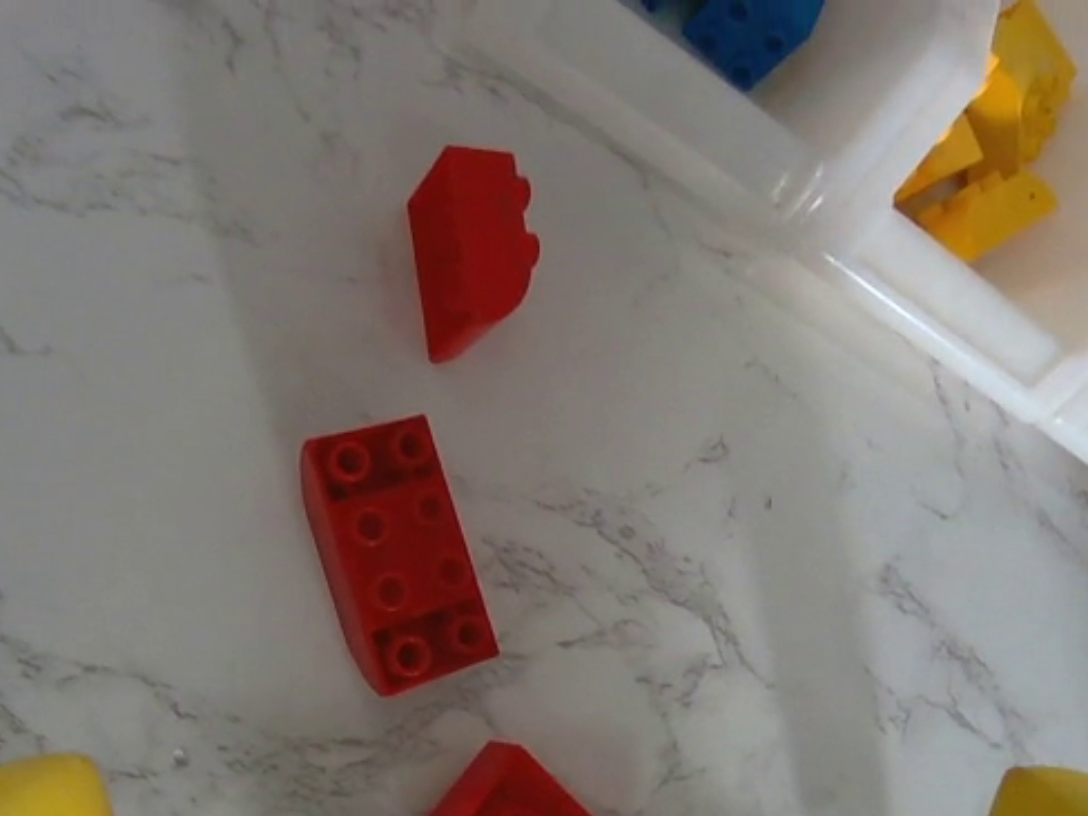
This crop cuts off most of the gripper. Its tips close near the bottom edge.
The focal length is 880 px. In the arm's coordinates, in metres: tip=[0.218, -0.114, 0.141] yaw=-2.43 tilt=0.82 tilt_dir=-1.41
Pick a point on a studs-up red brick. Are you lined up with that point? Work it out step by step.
Studs-up red brick: pixel (400, 551)
Going straight down, the gripper lands at: (279, 729)
Error right in the picture ≈ 0.022 m
Error up in the picture ≈ 0.042 m
Picture right, in the arm's axes = (cos(yaw), sin(yaw)) = (cos(-2.43), sin(-2.43)) = (-0.757, -0.653)
Picture up, in the arm's axes = (-sin(yaw), cos(yaw)) = (0.653, -0.757)
Move = error right · picture right + error up · picture up = 0.022 · (-0.757, -0.653) + 0.042 · (0.653, -0.757) = (0.011, -0.046) m
New position = tip + move = (0.218, -0.114) + (0.011, -0.046) = (0.229, -0.160) m
Length of the move = √(0.011² + (-0.046)²) = 0.047 m
Lined up (within 0.02 m)? 0.047 ≥ 0.02, so no
